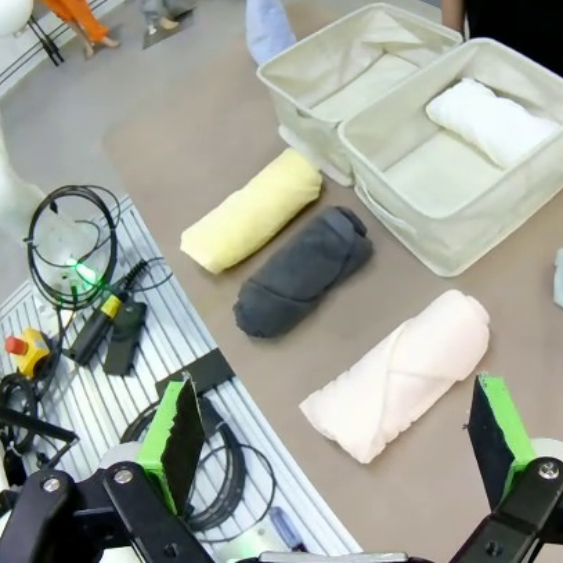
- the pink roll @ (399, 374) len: 8.7 inches.
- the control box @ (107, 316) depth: 36.1 inches.
